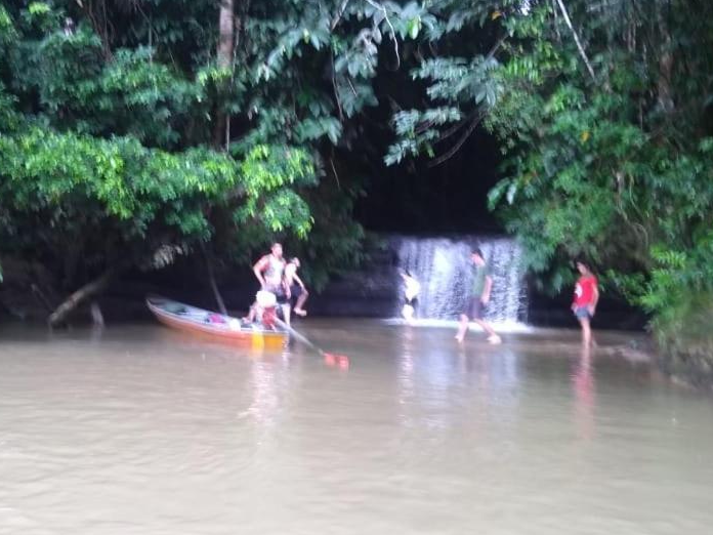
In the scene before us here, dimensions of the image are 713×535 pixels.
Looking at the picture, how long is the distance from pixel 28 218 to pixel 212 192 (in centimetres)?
309

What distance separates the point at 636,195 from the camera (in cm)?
1321

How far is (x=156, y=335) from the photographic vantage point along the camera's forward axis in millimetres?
14069

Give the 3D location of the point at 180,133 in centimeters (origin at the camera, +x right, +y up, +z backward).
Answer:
(-314, 239, -1491)

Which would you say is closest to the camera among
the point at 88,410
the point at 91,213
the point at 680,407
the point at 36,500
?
the point at 36,500

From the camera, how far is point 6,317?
1591cm

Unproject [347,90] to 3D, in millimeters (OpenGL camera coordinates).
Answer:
(-167, 3230, -15453)

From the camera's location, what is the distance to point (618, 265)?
50.2 feet

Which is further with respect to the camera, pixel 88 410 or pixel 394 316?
pixel 394 316

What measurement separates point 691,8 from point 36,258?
11881 millimetres

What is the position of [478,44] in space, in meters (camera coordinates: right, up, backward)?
(2.46, 4.50, -17.30)

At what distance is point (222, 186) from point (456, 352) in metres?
4.65

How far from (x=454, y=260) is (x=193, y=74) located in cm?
755

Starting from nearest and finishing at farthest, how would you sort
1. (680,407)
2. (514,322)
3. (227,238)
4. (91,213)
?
(680,407)
(91,213)
(227,238)
(514,322)

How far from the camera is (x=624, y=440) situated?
7251mm

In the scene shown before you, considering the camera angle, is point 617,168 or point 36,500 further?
point 617,168

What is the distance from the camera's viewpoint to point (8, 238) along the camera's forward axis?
45.8 feet

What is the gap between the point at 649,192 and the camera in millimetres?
12879

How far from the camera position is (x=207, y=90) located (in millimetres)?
14663

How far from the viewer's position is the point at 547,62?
565 inches

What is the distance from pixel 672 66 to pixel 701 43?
807mm

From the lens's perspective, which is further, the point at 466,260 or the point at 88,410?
the point at 466,260

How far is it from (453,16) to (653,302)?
627 centimetres
